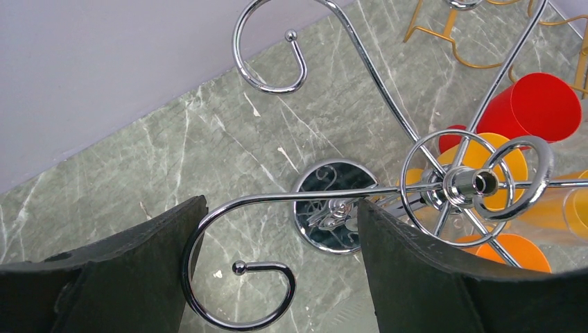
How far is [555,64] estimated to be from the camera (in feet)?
1.80

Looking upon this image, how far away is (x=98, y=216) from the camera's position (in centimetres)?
43.4

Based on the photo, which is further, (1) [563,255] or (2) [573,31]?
(2) [573,31]

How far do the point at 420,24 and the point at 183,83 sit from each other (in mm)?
433

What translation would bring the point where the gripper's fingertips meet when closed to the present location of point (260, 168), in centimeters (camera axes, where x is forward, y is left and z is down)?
(31.7, 4.5, -1.7)

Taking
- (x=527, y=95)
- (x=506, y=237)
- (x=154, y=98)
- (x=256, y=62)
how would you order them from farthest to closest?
1. (x=256, y=62)
2. (x=154, y=98)
3. (x=527, y=95)
4. (x=506, y=237)

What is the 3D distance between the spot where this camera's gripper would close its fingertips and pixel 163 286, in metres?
0.07

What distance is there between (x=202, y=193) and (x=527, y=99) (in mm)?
461

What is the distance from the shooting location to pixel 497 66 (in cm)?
51.1

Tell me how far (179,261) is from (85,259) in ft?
0.15

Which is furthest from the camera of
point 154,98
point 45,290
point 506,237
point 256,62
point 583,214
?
point 256,62

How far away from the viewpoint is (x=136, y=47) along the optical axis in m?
0.36

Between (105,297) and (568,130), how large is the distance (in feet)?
1.50

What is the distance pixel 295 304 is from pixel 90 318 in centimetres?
40.1

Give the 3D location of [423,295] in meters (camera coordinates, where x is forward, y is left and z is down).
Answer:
(0.074, -0.032, 0.031)

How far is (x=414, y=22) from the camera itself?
1.784 ft

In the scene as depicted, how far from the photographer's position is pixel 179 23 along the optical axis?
36.8cm

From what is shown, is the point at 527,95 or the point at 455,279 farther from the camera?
the point at 527,95

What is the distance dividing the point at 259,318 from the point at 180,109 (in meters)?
0.34

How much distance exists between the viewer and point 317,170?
0.46m

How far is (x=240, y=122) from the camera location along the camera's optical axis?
48.0cm

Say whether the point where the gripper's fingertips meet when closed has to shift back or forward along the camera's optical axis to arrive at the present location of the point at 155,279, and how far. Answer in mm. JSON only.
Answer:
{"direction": "back", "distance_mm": 56}

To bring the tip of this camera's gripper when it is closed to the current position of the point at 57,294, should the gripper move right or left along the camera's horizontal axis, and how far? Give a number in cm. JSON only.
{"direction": "left", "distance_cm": 3.8}

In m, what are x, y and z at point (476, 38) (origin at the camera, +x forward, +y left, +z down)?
(0.548, -0.340, -0.240)

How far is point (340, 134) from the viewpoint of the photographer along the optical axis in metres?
0.49

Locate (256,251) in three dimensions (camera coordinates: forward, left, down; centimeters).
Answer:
(44.0, 5.4, 12.2)

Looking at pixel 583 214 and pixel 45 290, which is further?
pixel 583 214
